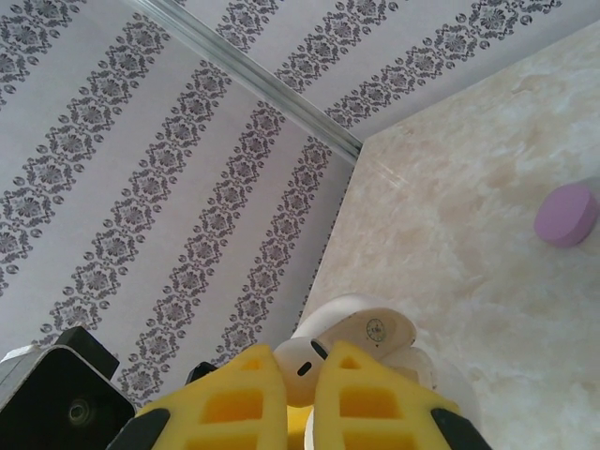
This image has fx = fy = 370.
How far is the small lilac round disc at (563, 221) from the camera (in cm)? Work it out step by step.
Actual size ≈ 6.0 cm
Edges: (553, 243), (582, 185)
Apparent size = √((582 - 553)² + (243 - 185)²) = 65 px
Distance from the camera = focal length · actual size / apparent size = 370 · 6.0 / 65 = 34.2 cm
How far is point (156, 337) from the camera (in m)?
0.623
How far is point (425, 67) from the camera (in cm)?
61.0
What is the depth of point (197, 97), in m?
0.710
